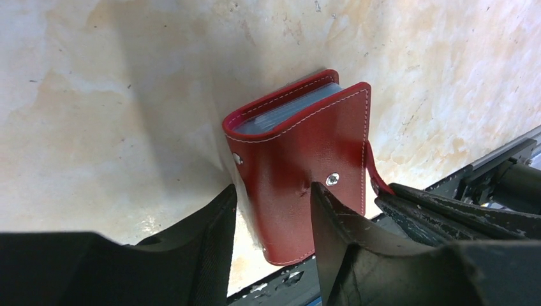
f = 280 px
- teleop check: sideways distance from claw to the card holder near [297, 132]?
- right: 1.0 cm
- How far is the card holder near [297, 132] from me, looking through this camera?
- roughly 12.5 cm
